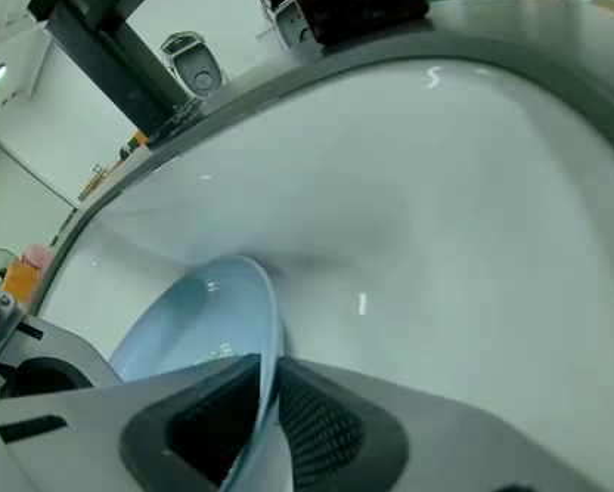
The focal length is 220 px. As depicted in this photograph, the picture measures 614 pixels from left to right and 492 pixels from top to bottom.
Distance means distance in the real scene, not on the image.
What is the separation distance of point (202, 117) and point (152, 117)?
0.062 meters

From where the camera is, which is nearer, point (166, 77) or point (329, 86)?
point (329, 86)

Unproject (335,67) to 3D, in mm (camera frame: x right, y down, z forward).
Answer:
(17, -86, 92)

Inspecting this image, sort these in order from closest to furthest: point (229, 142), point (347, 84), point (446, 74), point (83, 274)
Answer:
point (446, 74) → point (347, 84) → point (229, 142) → point (83, 274)

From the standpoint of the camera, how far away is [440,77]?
7.6 centimetres

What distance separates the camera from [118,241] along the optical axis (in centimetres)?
22.5

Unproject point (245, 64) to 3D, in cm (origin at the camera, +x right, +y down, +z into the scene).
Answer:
(-60.9, -204.0, 202.1)

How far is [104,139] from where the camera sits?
261.8 cm

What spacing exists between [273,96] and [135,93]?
0.391 feet

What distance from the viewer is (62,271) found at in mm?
192

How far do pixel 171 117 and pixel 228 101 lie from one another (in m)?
0.069

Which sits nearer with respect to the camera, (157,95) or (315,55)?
(315,55)

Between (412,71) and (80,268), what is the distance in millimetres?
387

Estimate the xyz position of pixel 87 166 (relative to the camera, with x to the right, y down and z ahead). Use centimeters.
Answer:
(-388.1, -149.5, 273.2)

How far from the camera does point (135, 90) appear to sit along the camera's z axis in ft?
0.391

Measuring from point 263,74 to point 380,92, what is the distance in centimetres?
7.6

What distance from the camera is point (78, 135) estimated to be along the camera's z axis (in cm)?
241.9

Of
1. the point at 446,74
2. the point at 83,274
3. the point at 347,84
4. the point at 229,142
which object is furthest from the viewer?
the point at 83,274

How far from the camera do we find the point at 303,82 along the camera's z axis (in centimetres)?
10.0

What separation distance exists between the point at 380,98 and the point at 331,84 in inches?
1.01

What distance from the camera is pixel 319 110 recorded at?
0.353 feet

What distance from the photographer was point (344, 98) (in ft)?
0.332

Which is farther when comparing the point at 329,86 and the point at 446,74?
the point at 329,86
